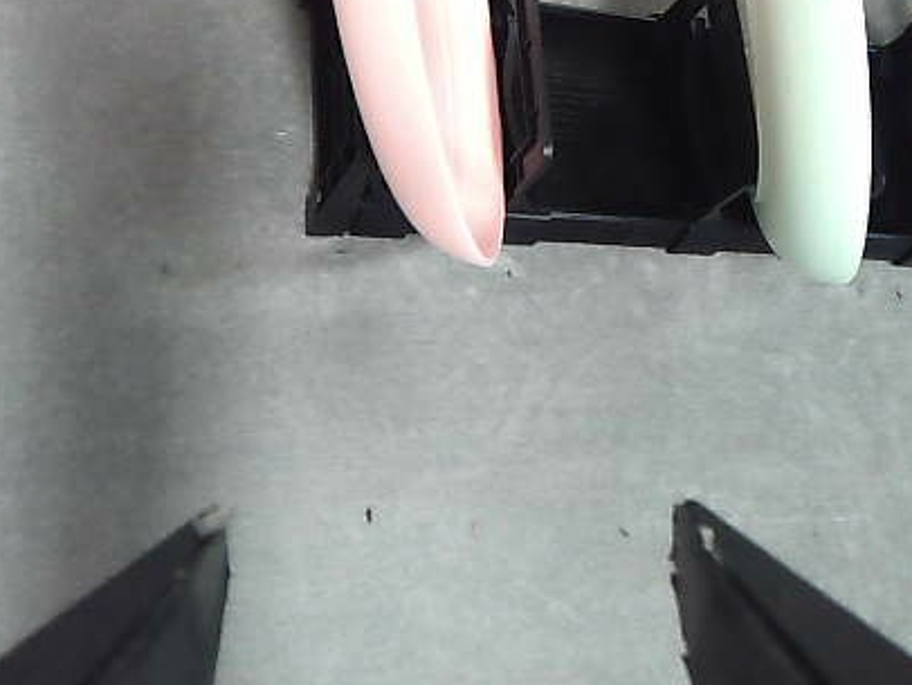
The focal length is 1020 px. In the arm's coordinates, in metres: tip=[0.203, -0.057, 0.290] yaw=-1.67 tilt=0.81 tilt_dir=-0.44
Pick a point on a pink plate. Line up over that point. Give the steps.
Pink plate: pixel (412, 3)
Where the gripper would land: (207, 661)
Offset right in the image ≈ 0.023 m
Offset up in the image ≈ 0.164 m
Image right, in the arm's axes = (cos(yaw), sin(yaw)) = (cos(-1.67), sin(-1.67)) = (-0.099, -0.995)
Image up, in the arm's axes = (-sin(yaw), cos(yaw)) = (0.995, -0.099)
Move = offset right × image right + offset up × image up = 0.023 × (-0.099, -0.995) + 0.164 × (0.995, -0.099) = (0.161, -0.039) m
New position = tip + move = (0.203, -0.057) + (0.161, -0.039) = (0.364, -0.096) m
Length of the move = √(0.161² + (-0.039)²) = 0.166 m
Lined up to begin with (within 0.02 m)? 0.166 ≥ 0.02, so no
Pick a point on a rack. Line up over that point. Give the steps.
Rack: pixel (616, 133)
Where the gripper would land: (207, 661)
Offset right in the image ≈ 0.163 m
Offset up in the image ≈ 0.229 m
Image right, in the arm's axes = (cos(yaw), sin(yaw)) = (cos(-1.67), sin(-1.67)) = (-0.099, -0.995)
Image up, in the arm's axes = (-sin(yaw), cos(yaw)) = (0.995, -0.099)
Move = offset right × image right + offset up × image up = 0.163 × (-0.099, -0.995) + 0.229 × (0.995, -0.099) = (0.212, -0.185) m
New position = tip + move = (0.203, -0.057) + (0.212, -0.185) = (0.415, -0.242) m
Length of the move = √(0.212² + (-0.185)²) = 0.281 m
Lined up to begin with (within 0.02 m)? 0.281 ≥ 0.02, so no
